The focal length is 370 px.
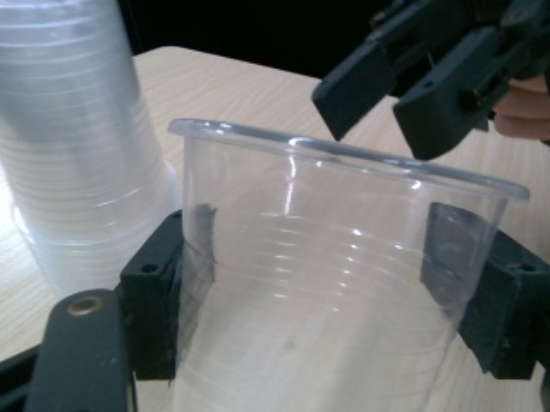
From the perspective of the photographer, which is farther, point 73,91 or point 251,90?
point 251,90

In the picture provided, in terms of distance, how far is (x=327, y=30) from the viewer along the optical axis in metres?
1.049

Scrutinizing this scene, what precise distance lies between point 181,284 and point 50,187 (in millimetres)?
96

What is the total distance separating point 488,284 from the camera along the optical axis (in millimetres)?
74

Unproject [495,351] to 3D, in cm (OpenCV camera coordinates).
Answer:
(4.4, 2.9, 7.3)

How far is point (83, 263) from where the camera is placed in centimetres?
15.9

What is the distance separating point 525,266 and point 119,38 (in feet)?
0.464

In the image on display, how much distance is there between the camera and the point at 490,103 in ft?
0.385

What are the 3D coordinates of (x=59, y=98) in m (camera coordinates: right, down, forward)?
(-0.071, -0.036, 0.124)

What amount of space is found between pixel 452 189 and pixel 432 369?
36 mm

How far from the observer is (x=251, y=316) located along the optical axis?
0.065 metres

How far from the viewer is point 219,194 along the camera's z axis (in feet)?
0.212

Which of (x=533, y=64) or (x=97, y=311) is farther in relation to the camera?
(x=533, y=64)

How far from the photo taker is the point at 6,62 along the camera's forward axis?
0.117 m

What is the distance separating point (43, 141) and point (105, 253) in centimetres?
5.1

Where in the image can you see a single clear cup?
(339, 284)

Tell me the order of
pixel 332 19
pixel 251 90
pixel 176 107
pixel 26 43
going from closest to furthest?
1. pixel 26 43
2. pixel 176 107
3. pixel 251 90
4. pixel 332 19

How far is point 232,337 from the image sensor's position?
67 mm
